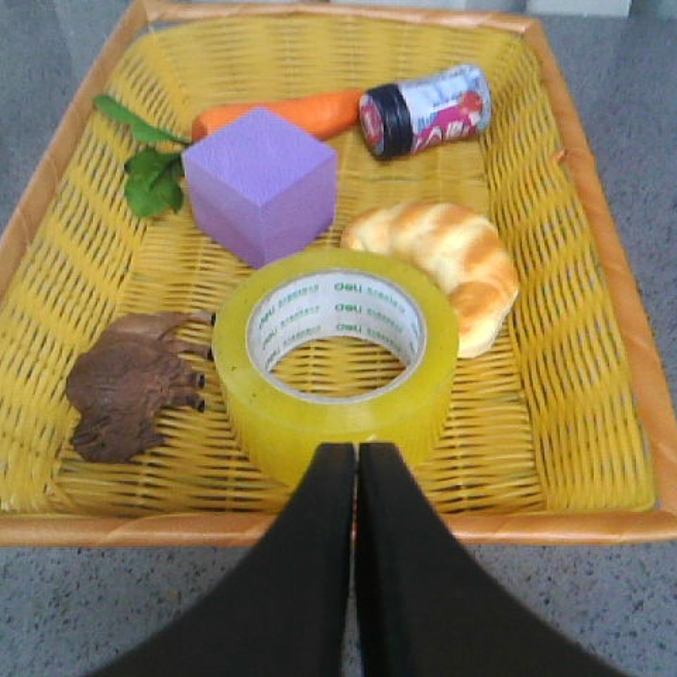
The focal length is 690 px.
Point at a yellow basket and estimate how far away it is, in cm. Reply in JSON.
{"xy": [624, 351], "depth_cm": 29.5}
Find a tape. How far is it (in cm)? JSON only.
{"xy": [339, 360], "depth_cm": 35.8}
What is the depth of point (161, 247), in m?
0.41
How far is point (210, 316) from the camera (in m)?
0.36
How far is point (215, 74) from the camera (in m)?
0.49
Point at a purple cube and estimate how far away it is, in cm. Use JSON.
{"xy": [258, 182], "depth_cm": 36.3}
